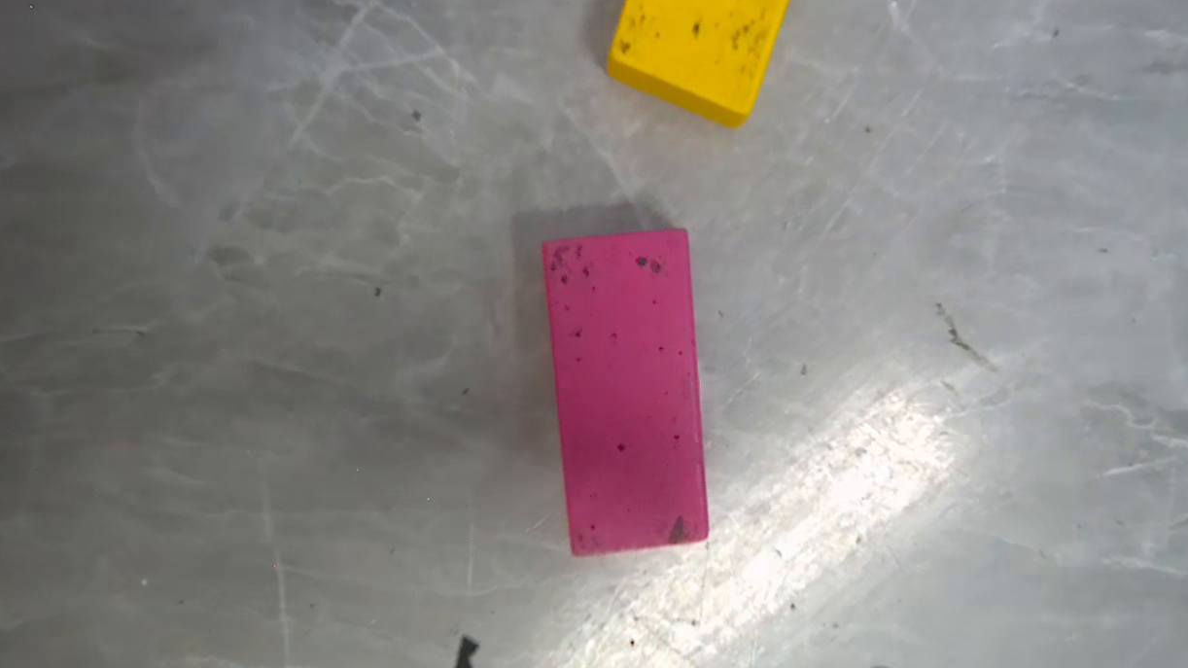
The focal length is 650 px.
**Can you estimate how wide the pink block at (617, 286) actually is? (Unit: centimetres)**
about 2.8 centimetres

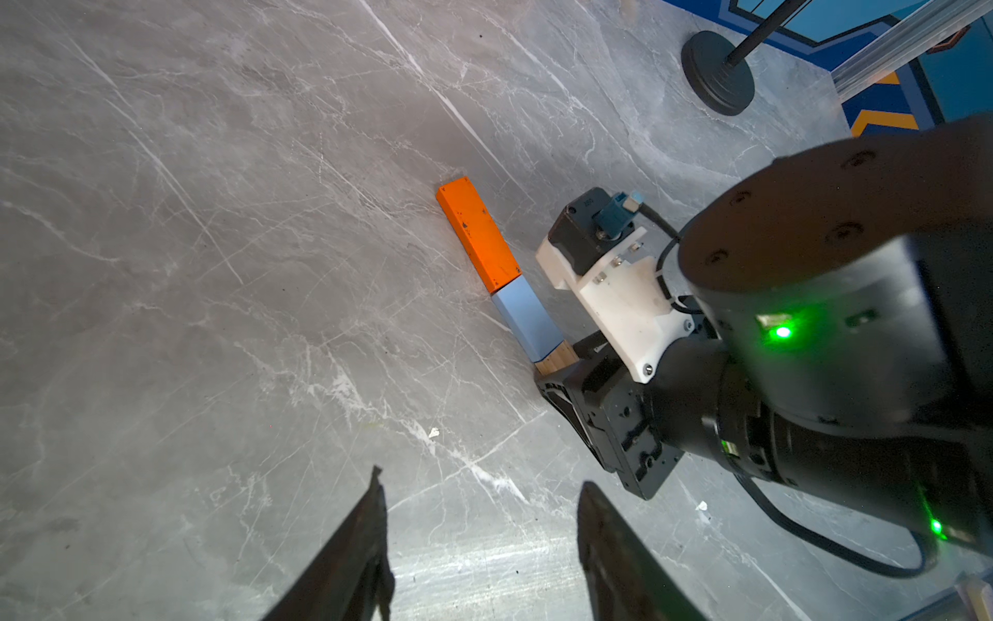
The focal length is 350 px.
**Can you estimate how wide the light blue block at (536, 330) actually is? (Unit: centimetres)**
about 3.1 centimetres

